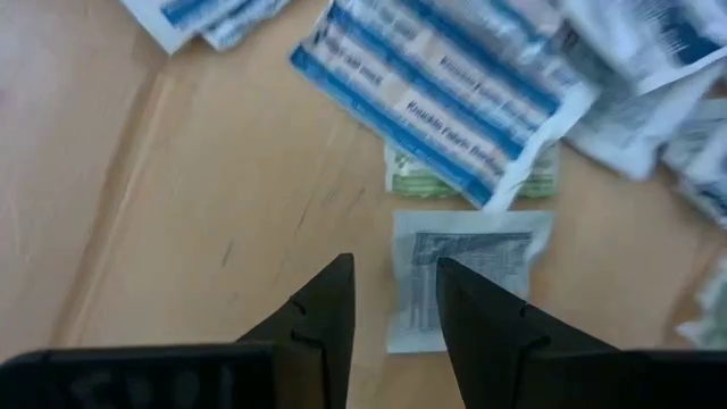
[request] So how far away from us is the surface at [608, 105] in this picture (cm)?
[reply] The surface at [608, 105] sits 11.5 cm from the camera.
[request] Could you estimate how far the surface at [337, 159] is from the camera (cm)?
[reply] Judging by eye, the surface at [337, 159] is 11.8 cm from the camera.
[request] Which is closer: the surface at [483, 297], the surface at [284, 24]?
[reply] Looking at the surface at [483, 297] and the surface at [284, 24], the camera sits closer to the surface at [483, 297].
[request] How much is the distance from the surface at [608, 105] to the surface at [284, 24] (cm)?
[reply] The distance from the surface at [608, 105] to the surface at [284, 24] is 10.5 cm.
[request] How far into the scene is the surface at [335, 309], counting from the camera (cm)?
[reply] In this image, the depth of the surface at [335, 309] is roughly 7.2 cm.
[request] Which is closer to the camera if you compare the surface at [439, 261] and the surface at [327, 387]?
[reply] Of the surface at [327, 387] and the surface at [439, 261], the one nearer the lens is the surface at [327, 387].
